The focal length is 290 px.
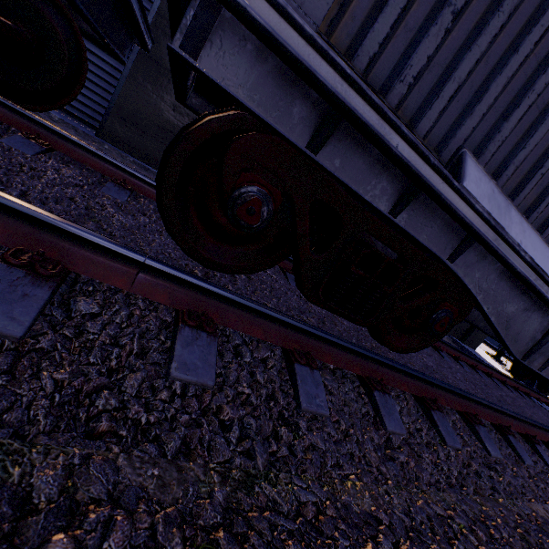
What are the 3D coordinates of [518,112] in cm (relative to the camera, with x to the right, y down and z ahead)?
(160, -107, 189)

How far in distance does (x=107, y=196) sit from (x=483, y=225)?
3.06 m

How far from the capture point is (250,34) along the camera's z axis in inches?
49.3

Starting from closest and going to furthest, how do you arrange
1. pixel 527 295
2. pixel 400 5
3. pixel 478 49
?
1. pixel 400 5
2. pixel 478 49
3. pixel 527 295

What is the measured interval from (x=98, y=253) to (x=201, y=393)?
33.2 inches

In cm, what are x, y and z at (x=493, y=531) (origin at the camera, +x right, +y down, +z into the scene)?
(131, 154, 177)

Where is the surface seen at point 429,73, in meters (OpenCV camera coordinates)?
(0.89, -1.16, 1.65)

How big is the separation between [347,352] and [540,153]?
2054mm

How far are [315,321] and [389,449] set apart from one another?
130cm

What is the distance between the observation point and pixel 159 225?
280 centimetres

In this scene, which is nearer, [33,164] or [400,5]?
[400,5]

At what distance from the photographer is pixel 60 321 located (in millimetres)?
1206

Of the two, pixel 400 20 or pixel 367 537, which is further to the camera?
pixel 400 20

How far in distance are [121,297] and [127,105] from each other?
509 cm

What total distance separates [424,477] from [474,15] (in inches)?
108

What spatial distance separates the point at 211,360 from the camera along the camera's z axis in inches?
57.8

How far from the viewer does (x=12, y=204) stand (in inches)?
48.8

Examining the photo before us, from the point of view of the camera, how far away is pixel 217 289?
169cm

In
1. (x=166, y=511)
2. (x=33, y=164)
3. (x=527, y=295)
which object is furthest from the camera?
(x=527, y=295)

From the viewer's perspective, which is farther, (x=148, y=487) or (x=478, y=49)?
(x=478, y=49)

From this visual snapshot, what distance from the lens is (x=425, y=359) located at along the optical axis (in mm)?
4492

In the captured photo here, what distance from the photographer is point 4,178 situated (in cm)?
186

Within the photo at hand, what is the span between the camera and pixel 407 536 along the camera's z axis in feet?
4.50
